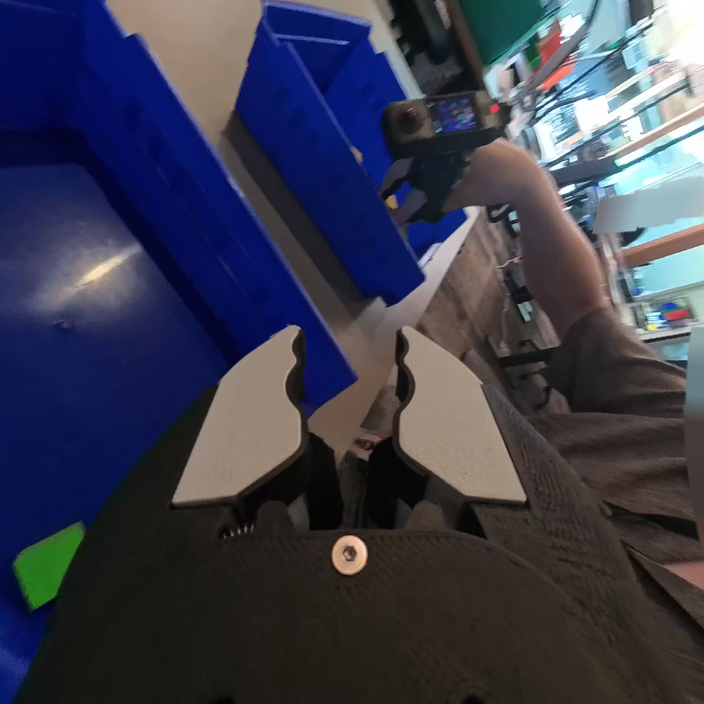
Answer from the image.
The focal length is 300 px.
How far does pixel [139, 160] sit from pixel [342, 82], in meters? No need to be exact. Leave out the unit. 0.35
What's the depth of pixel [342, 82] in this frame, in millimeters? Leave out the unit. 423
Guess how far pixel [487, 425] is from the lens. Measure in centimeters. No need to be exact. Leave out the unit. 8
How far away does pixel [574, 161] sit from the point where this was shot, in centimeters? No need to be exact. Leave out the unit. 420
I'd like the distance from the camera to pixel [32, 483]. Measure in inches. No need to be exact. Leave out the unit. 7
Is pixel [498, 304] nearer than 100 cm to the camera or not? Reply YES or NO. NO
